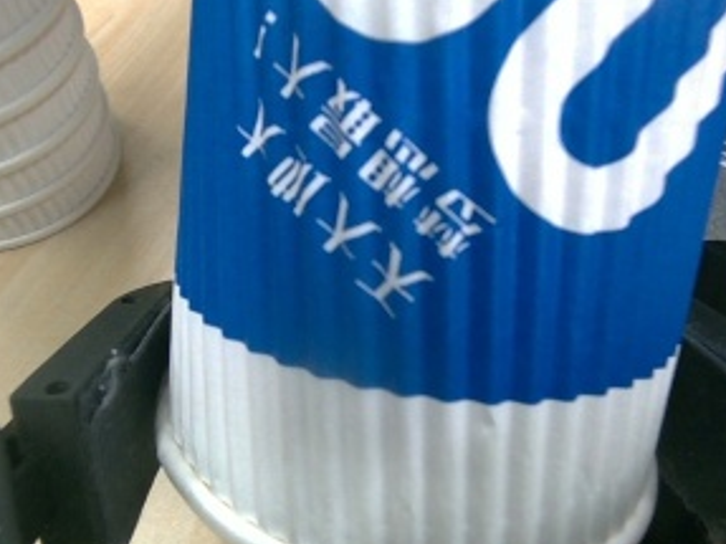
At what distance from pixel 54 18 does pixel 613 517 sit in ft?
0.510

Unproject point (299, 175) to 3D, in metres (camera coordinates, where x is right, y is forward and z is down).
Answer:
(-0.006, 0.051, -0.009)

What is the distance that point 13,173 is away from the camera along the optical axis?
147 millimetres

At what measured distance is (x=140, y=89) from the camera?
20.6cm

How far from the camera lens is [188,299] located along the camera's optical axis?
0.209 ft

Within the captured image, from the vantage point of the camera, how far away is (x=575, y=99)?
0.047 m

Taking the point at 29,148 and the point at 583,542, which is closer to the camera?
the point at 583,542

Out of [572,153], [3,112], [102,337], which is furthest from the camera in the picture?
[3,112]

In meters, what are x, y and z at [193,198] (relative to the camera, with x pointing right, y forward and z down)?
(-0.019, 0.060, -0.008)

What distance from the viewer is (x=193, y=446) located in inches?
2.68

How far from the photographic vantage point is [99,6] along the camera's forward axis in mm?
228

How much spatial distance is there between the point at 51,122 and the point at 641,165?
0.148m

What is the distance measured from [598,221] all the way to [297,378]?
3.3 cm

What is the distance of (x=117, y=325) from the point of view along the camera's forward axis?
7.8cm

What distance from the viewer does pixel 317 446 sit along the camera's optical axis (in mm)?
57

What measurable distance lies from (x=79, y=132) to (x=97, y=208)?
2.8 centimetres

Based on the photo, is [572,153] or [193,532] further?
[193,532]

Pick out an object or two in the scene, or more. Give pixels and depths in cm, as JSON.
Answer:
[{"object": "cup", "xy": [441, 226], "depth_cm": 4.9}]
